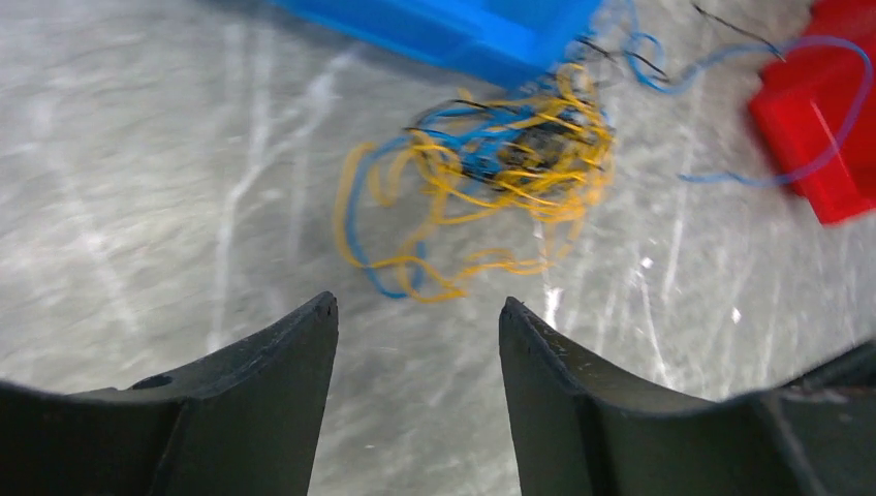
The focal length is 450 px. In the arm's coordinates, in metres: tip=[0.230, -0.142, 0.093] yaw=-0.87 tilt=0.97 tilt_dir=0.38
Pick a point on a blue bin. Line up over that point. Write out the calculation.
Blue bin: pixel (500, 40)
Going straight down, the gripper lands at: (356, 287)
Error right in the picture ≈ 0.044 m
Error up in the picture ≈ 0.107 m
Picture right, in the arm's axes = (cos(yaw), sin(yaw)) = (cos(-0.87), sin(-0.87)) = (0.645, -0.764)
Picture up, in the arm's axes = (-sin(yaw), cos(yaw)) = (0.764, 0.645)
Move = error right × picture right + error up × picture up = 0.044 × (0.645, -0.764) + 0.107 × (0.764, 0.645) = (0.110, 0.035) m
Target = tip + move = (0.230, -0.142) + (0.110, 0.035) = (0.340, -0.107) m
Distance to move = √(0.110² + 0.035²) = 0.115 m
Lined up to begin with (within 0.02 m)? 0.115 ≥ 0.02, so no
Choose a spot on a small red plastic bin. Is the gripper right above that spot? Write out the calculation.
Small red plastic bin: pixel (801, 103)
Going straight down, the gripper lands at: (356, 287)
Error right in the picture ≈ 0.294 m
Error up in the picture ≈ 0.122 m
Picture right, in the arm's axes = (cos(yaw), sin(yaw)) = (cos(-0.87), sin(-0.87)) = (0.645, -0.764)
Picture up, in the arm's axes = (-sin(yaw), cos(yaw)) = (0.764, 0.645)
Move = error right × picture right + error up × picture up = 0.294 × (0.645, -0.764) + 0.122 × (0.764, 0.645) = (0.283, -0.146) m
Target = tip + move = (0.230, -0.142) + (0.283, -0.146) = (0.513, -0.288) m
Distance to move = √(0.283² + (-0.146)²) = 0.318 m
Lined up (within 0.02 m)? 0.318 ≥ 0.02, so no
